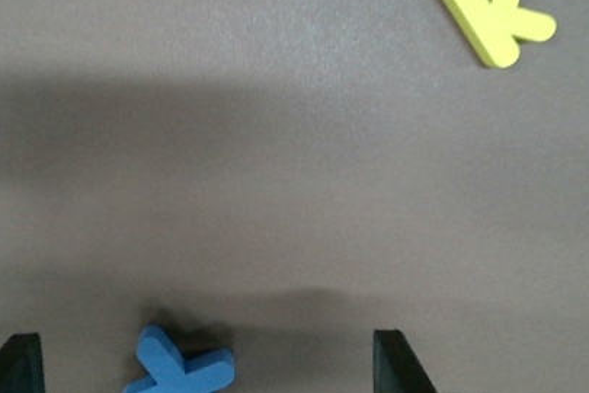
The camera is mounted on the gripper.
In the tool frame, the up-or-down offset from the tool line to the small blue X-shaped foam letter near (179, 384) is 0.7 inches down.
Measured along the approach axis, the fingertips are short of the small blue X-shaped foam letter near (179, 384) by 0.2 inches.
The TCP must translate sideways to align with the small blue X-shaped foam letter near (179, 384), by 0.4 inches left.
